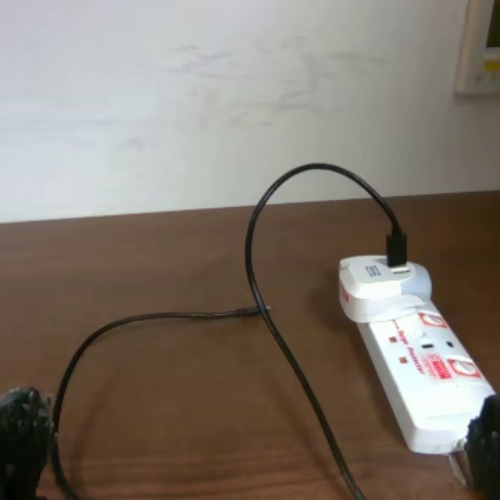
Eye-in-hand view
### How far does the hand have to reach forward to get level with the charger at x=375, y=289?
~237 mm

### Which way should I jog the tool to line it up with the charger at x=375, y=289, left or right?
right

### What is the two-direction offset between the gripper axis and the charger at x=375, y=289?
86 mm right / 105 mm down

